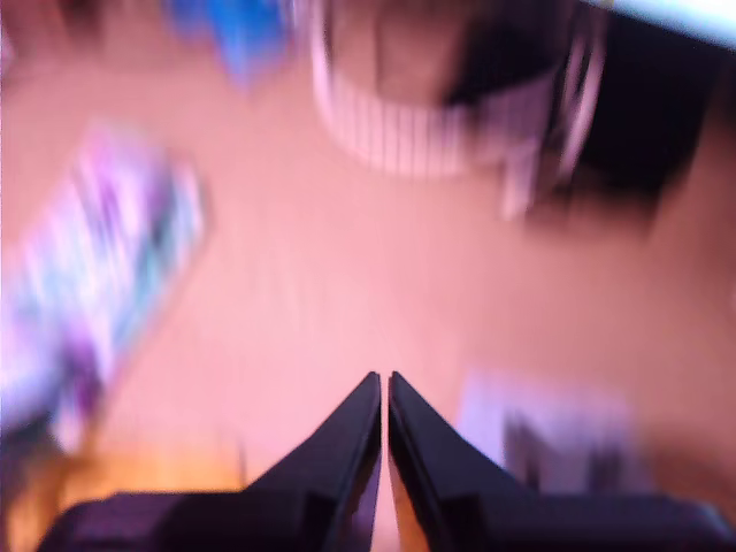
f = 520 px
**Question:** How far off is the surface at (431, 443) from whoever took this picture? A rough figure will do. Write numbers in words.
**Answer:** four inches

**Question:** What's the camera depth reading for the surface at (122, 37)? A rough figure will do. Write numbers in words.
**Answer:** eighteen inches

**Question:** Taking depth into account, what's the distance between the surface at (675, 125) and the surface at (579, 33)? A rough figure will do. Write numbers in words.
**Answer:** four inches

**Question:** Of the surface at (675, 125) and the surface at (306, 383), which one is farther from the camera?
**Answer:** the surface at (675, 125)

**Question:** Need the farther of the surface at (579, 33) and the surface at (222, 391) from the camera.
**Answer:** the surface at (579, 33)

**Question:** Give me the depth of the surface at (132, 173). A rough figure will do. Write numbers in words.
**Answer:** fifteen inches

